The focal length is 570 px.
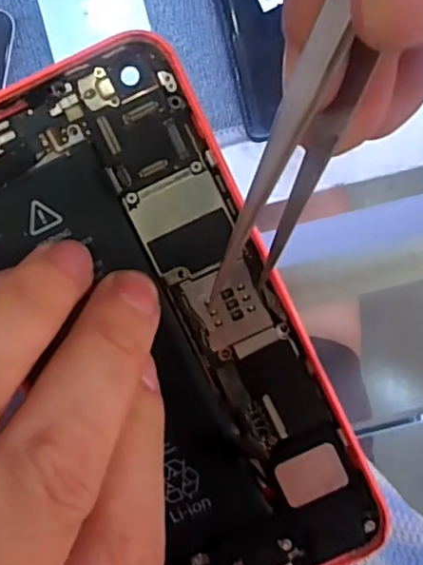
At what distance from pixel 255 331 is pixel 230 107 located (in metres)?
0.295

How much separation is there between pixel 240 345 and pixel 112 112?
0.187ft

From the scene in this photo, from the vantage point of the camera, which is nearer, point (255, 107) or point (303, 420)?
point (303, 420)

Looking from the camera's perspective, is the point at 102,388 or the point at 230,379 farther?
the point at 230,379

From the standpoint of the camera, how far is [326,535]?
0.139 m

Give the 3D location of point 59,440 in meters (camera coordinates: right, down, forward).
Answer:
(-0.023, 0.023, 0.084)

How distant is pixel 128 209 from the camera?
0.118 metres

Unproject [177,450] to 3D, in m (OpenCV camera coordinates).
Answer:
(-0.008, 0.037, 0.130)

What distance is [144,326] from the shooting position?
0.111 meters

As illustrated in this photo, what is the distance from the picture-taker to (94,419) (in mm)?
91

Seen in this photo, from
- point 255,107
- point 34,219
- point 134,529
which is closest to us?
point 134,529

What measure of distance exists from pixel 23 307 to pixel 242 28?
0.335 m

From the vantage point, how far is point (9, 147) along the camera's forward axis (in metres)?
0.115

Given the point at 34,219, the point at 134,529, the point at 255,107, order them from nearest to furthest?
the point at 134,529
the point at 34,219
the point at 255,107

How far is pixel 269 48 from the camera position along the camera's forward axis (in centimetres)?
37.8

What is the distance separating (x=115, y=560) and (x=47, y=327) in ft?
0.126

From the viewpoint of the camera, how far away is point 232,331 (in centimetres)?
12.6

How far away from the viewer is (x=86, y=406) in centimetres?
9.0

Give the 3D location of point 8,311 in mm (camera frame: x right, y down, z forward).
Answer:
(-35, 5, 95)

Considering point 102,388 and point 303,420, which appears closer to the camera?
point 102,388

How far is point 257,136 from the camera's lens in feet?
1.284

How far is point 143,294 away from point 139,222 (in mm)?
16

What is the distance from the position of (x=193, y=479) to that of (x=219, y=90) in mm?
312
